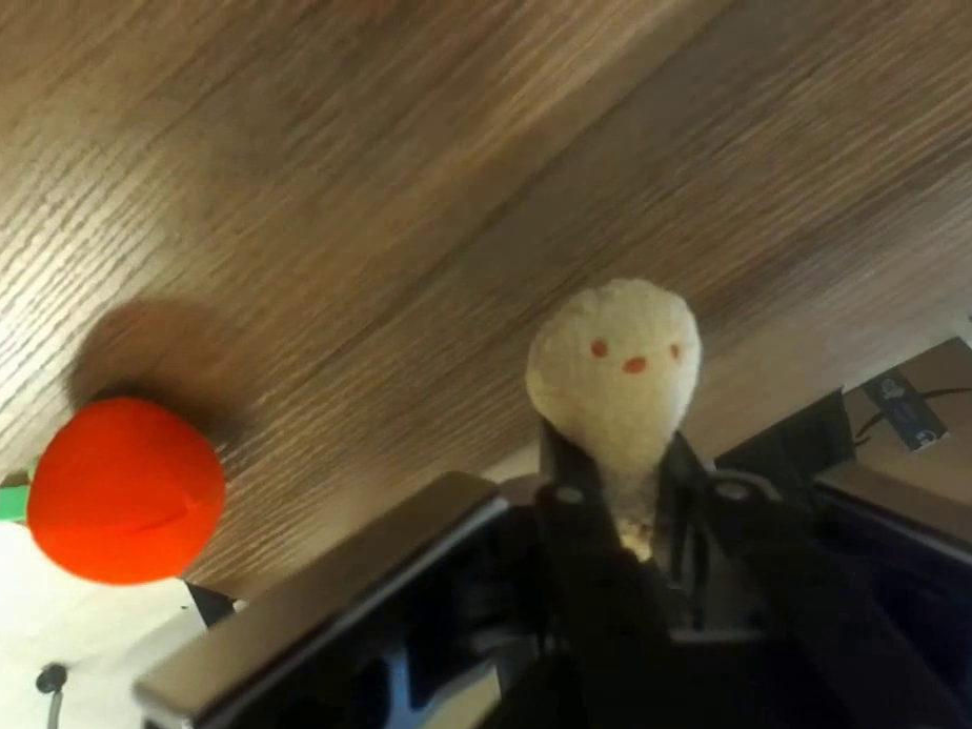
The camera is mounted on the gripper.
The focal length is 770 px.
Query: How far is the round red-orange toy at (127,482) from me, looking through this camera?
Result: 20.4 cm
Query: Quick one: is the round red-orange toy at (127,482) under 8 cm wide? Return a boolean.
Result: true
